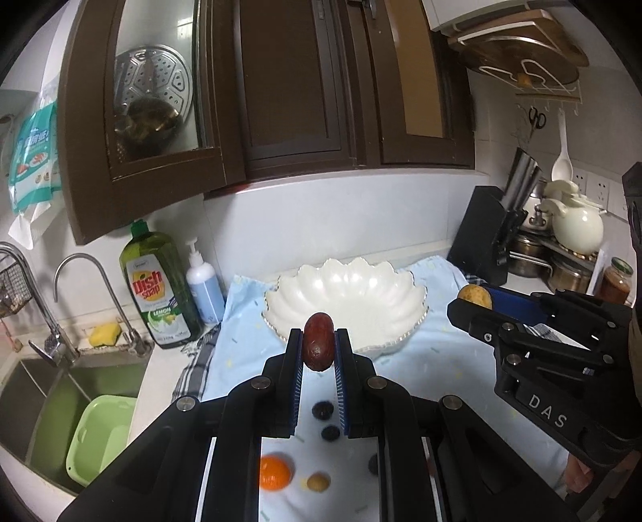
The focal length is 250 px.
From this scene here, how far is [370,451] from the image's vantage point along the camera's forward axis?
0.227 metres

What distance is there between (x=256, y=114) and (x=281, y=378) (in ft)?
2.047

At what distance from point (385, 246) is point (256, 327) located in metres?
0.352

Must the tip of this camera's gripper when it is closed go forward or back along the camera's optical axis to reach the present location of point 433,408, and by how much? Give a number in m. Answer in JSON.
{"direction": "back", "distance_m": 0.068}

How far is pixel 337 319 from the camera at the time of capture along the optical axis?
0.454 meters

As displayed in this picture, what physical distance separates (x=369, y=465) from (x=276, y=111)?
70.5 centimetres

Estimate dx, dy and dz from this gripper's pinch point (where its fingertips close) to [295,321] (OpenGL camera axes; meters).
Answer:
(-0.041, -0.055, -0.320)

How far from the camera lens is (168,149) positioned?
34.6 cm

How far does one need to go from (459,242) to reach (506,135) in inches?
15.54

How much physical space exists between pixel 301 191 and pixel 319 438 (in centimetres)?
42.8

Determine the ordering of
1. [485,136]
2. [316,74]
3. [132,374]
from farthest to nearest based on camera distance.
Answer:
[485,136]
[316,74]
[132,374]

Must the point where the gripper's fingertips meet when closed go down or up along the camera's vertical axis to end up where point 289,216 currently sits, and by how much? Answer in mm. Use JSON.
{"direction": "up", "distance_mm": 149}

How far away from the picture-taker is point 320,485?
0.185 metres

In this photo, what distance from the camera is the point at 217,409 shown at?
64 mm

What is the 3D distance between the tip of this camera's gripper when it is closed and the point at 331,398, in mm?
222

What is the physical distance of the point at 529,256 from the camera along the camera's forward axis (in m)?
0.467

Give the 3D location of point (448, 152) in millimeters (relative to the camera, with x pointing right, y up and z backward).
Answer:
(380, 349, -584)

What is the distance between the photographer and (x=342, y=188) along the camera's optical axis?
1.614 ft

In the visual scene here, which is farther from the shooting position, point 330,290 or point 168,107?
point 330,290

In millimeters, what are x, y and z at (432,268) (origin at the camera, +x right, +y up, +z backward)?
(277, 12, -553)

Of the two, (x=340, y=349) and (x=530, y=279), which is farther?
(x=530, y=279)

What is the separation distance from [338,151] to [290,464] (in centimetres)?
66.4

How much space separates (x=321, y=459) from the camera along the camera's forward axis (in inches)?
8.86

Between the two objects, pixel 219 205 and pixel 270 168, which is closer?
pixel 219 205

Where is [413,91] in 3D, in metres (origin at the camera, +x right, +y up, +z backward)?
(0.253, 0.484, -0.491)

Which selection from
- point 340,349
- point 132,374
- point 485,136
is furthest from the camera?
point 485,136

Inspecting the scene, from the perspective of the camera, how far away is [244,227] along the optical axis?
1.558ft
